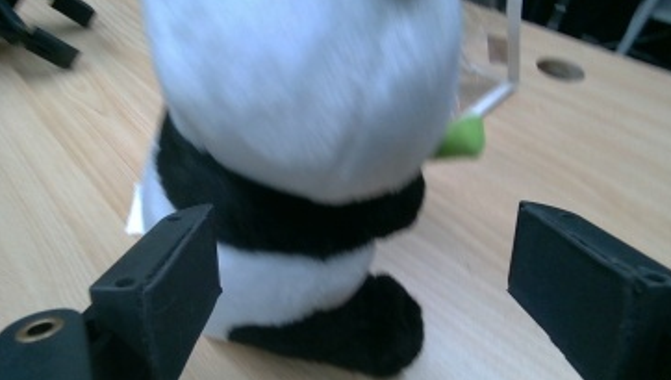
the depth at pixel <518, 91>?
~15.7 inches

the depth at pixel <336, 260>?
~5.8 inches

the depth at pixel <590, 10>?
~74.8 inches

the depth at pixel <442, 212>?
~11.0 inches

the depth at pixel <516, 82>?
~15.9 inches

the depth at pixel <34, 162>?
~11.6 inches

